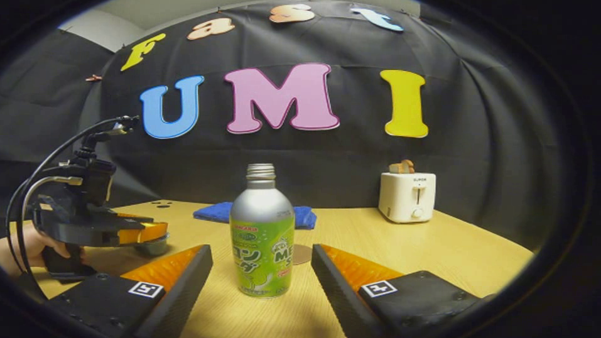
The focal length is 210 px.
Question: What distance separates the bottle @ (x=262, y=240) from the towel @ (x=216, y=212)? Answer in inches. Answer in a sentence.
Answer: distance from the bottle @ (x=262, y=240) to the towel @ (x=216, y=212) is roughly 17 inches

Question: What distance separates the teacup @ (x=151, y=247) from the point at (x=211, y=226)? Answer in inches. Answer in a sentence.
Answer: distance from the teacup @ (x=151, y=247) to the point at (x=211, y=226) is roughly 9 inches

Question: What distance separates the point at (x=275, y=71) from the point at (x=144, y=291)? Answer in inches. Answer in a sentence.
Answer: distance from the point at (x=275, y=71) to the point at (x=144, y=291) is roughly 27 inches

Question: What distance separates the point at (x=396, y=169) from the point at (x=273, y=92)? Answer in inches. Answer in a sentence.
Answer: distance from the point at (x=396, y=169) to the point at (x=273, y=92) is roughly 18 inches

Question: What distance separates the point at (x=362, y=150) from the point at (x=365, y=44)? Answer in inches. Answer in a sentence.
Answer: distance from the point at (x=362, y=150) to the point at (x=365, y=44) is roughly 17 inches

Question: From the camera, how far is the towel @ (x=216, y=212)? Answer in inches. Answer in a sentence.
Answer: The towel @ (x=216, y=212) sits 22 inches from the camera.

